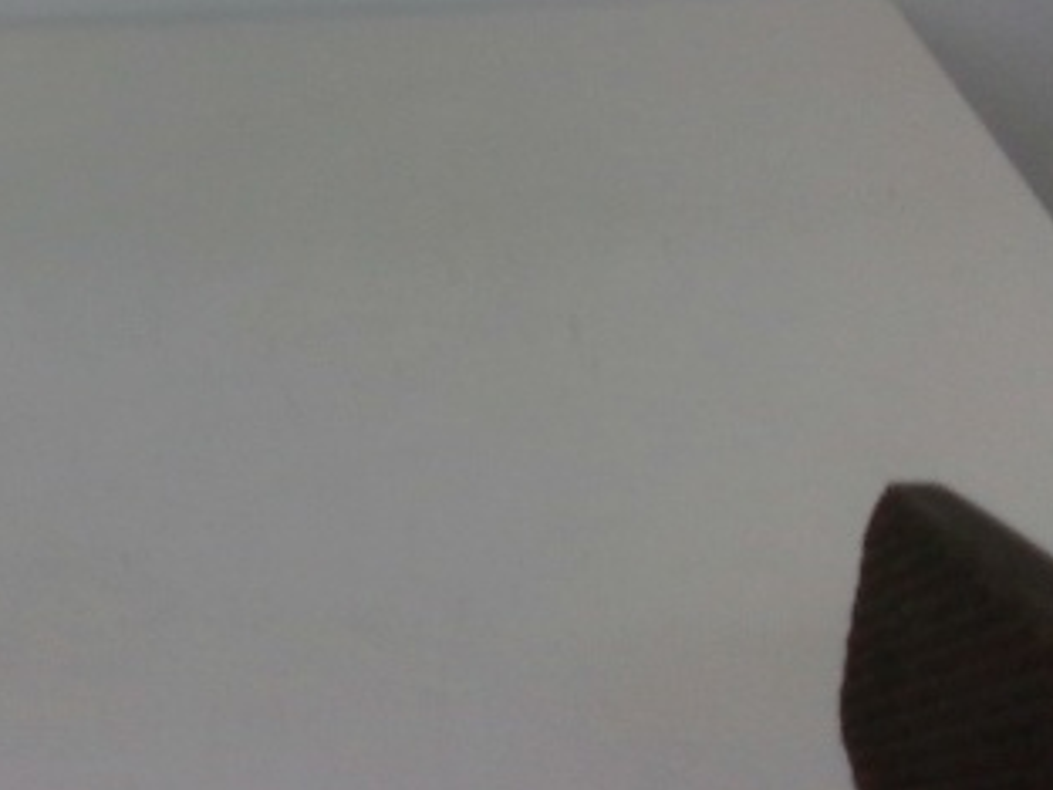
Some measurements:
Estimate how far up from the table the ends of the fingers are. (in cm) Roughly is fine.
17
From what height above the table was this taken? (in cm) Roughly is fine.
26
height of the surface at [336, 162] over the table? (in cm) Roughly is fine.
0
